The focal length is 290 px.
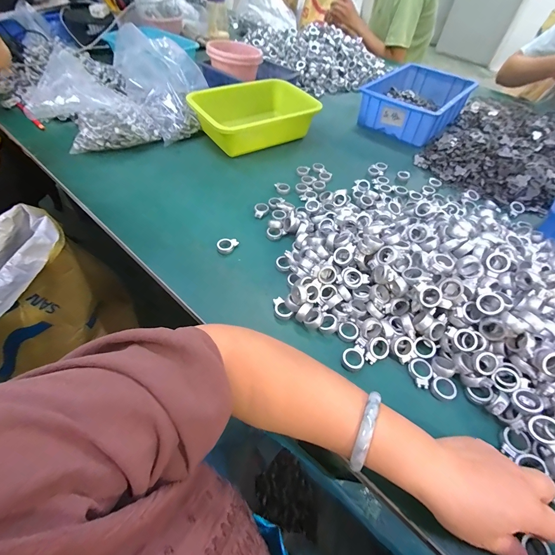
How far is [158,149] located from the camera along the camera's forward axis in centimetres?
62.6

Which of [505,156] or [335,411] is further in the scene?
[505,156]

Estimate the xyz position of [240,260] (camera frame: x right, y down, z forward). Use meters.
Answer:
(-0.058, -0.027, 0.444)

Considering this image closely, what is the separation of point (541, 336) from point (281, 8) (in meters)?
1.456

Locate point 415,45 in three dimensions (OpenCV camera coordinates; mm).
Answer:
(548, -923, 1145)

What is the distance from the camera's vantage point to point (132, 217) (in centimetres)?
50.7

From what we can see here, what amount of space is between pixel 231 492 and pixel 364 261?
0.985 ft

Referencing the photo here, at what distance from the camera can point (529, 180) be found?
559 millimetres

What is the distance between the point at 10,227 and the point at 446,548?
0.990m

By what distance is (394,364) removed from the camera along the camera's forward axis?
1.141ft

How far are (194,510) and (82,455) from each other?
0.121 meters

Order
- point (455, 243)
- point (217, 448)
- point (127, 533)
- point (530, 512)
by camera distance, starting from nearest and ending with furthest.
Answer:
point (127, 533)
point (530, 512)
point (455, 243)
point (217, 448)

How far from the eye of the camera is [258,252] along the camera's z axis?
45.5cm

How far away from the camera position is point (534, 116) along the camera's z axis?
788 mm

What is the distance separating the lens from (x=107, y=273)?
79.5 centimetres

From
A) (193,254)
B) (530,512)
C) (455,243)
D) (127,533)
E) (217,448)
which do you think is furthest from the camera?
(217,448)

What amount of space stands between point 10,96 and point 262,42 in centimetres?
72.9

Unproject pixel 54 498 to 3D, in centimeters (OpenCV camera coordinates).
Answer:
(-10.0, 9.9, 12.9)

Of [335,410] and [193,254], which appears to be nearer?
[335,410]

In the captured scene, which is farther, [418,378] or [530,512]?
[418,378]

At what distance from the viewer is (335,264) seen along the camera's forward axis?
0.404 m

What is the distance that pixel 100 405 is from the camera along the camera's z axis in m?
0.162
